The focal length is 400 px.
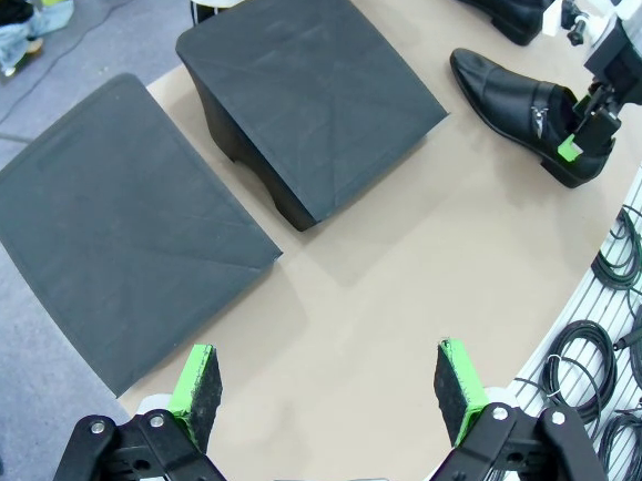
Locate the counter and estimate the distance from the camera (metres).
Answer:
(395, 292), 0.441 metres

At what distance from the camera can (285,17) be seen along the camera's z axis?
0.41 meters

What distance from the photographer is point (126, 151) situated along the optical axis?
0.35 m

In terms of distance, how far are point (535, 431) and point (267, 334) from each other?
13.75 inches

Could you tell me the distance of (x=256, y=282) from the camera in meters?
0.43

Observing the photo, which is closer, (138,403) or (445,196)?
(138,403)

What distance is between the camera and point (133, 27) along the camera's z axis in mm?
1629

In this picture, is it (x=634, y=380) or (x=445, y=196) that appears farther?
(x=634, y=380)

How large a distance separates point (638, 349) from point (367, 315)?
608 millimetres

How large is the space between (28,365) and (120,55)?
55.25 inches

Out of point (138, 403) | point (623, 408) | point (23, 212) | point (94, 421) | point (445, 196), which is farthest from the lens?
point (623, 408)

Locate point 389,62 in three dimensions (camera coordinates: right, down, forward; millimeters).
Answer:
(81, -209, 436)

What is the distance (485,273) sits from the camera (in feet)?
1.50

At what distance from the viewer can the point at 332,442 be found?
38.6 cm

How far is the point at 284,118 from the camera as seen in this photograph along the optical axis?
0.40 metres

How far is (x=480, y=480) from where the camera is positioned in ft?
0.24

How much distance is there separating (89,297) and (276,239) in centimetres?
21.1

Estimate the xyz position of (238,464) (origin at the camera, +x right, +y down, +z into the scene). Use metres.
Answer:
(-0.085, 0.236, 0.370)
